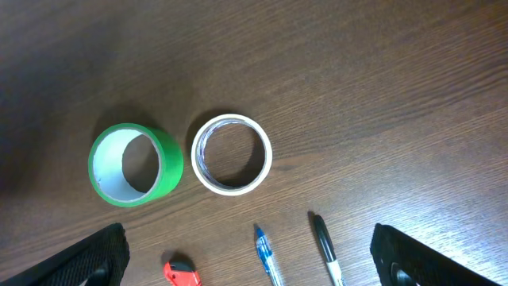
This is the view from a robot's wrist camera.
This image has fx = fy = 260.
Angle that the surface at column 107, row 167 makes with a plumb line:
1°
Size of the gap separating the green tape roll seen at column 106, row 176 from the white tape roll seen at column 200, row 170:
18 millimeters
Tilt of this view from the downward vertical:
7°
